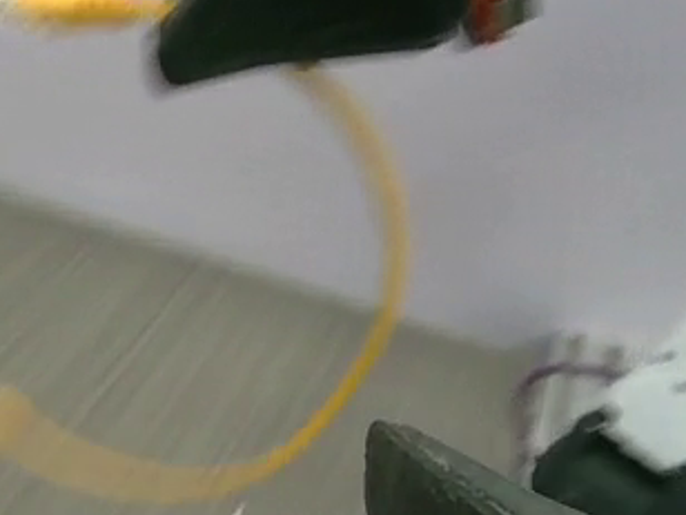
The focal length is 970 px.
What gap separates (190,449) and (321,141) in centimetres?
29.3

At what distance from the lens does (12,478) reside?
1.935 feet

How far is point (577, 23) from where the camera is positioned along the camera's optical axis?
0.730m

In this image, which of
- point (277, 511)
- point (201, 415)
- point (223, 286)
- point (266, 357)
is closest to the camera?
point (277, 511)

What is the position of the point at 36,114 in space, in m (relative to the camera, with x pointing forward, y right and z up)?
(0.877, -0.286, 0.136)

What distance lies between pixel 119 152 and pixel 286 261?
182mm

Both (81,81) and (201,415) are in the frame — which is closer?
(201,415)

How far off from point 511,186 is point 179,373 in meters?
0.293

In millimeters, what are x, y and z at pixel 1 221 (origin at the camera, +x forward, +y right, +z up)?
(842, -310, 35)

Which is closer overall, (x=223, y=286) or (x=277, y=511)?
(x=277, y=511)

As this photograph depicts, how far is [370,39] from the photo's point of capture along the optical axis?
0.263 meters

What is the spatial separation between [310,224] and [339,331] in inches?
4.19

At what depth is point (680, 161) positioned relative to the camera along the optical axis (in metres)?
0.756

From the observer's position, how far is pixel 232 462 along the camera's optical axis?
649 mm

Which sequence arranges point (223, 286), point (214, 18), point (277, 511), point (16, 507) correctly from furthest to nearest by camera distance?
point (223, 286)
point (277, 511)
point (16, 507)
point (214, 18)

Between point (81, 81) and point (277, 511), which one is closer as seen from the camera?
point (277, 511)

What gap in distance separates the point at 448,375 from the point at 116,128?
361 mm

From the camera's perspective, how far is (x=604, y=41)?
73.1 cm

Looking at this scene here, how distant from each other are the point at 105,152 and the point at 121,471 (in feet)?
1.180

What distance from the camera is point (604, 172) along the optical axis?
0.774 metres

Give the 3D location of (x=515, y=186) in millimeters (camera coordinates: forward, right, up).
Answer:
(795, 125, 53)

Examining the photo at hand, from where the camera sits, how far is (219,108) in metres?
0.828

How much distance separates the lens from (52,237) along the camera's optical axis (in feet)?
2.753
